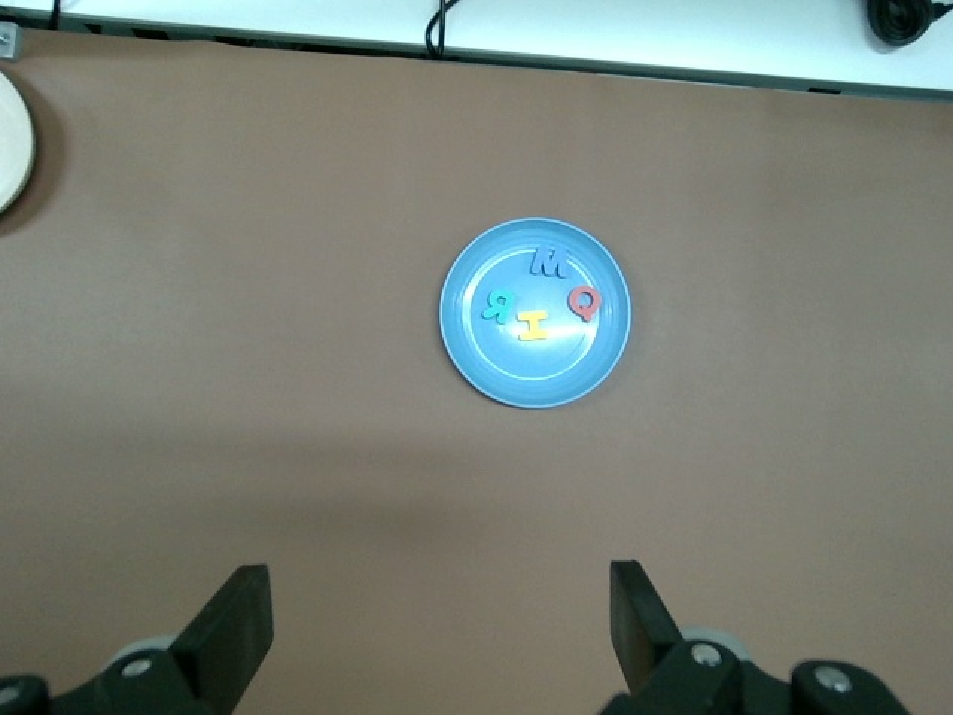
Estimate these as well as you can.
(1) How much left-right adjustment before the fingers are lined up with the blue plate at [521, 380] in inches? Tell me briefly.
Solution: From here, 2.3 inches right.
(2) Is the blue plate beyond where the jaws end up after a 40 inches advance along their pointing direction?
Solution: Nope.
